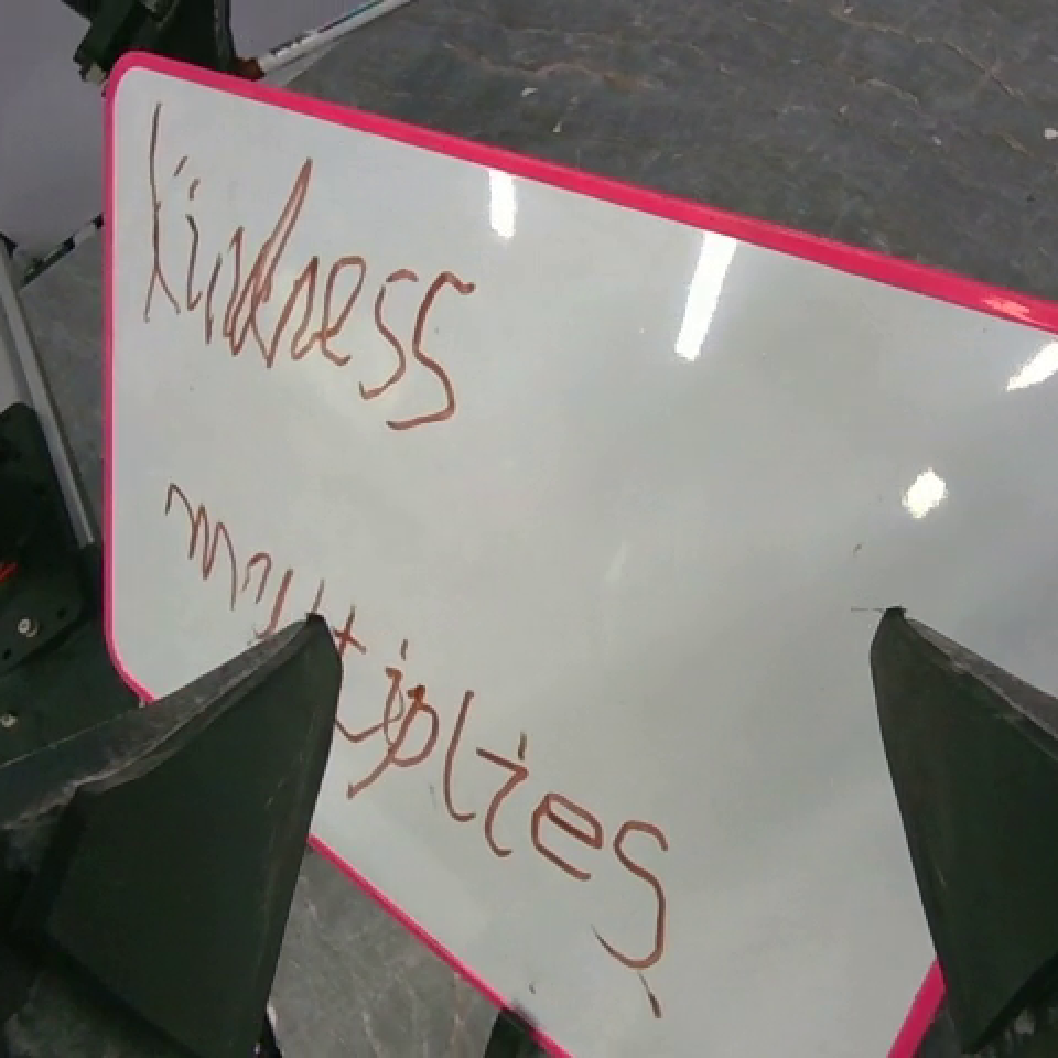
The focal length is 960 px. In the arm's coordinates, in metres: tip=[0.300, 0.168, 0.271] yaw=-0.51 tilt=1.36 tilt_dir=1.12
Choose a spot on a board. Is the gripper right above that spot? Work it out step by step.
Board: at (547, 419)
Spot straight below the gripper: (757, 805)
Offset right in the image ≈ -0.048 m
Offset up in the image ≈ 0.109 m
Image right, in the arm's axes = (cos(yaw), sin(yaw)) = (cos(-0.51), sin(-0.51)) = (0.873, -0.488)
Image up, in the arm's axes = (-sin(yaw), cos(yaw)) = (0.488, 0.873)
Move = offset right × image right + offset up × image up = -0.048 × (0.873, -0.488) + 0.109 × (0.488, 0.873) = (0.011, 0.119) m
New position = tip + move = (0.300, 0.168) + (0.011, 0.119) = (0.311, 0.287) m
Distance to move = √(0.011² + 0.119²) = 0.120 m
Lined up (within 0.02 m)? 0.120 ≥ 0.02, so no
